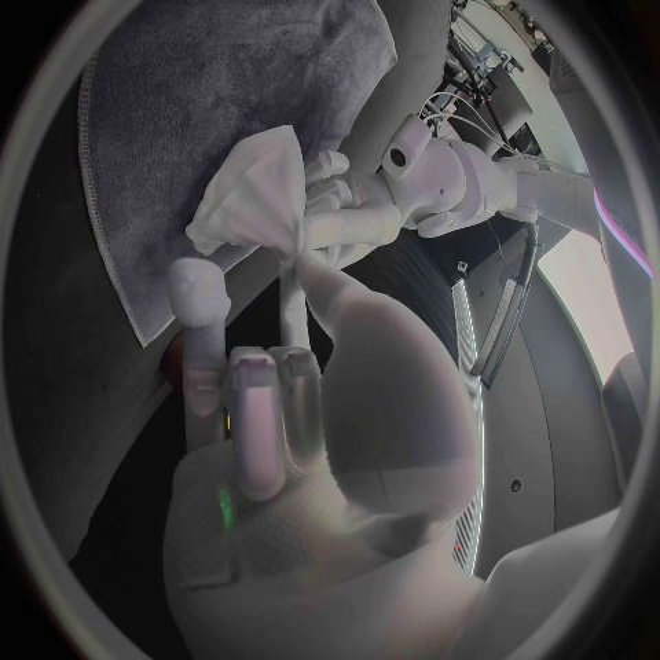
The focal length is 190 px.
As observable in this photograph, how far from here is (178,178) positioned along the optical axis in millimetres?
87

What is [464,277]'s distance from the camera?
7.175 feet

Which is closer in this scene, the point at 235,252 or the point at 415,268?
the point at 235,252

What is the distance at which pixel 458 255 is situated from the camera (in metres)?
2.125

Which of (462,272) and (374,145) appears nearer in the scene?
(374,145)

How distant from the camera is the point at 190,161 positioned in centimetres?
8.7

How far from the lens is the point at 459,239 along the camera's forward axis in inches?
80.54

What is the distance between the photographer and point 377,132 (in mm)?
319

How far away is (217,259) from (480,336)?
91.06 inches

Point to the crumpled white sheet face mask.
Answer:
[263, 186]

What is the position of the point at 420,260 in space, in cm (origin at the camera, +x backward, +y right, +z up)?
(-204.0, 117.3, 68.6)

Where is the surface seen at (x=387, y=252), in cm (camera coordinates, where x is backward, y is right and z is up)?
(-167.9, 60.5, 60.6)

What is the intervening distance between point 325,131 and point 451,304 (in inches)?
100.98

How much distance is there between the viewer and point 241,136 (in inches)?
4.32

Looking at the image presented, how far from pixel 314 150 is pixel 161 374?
0.350 m

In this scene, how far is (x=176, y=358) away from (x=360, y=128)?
42.3 centimetres

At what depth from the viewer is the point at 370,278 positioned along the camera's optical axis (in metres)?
1.400

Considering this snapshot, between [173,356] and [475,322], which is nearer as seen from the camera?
[173,356]
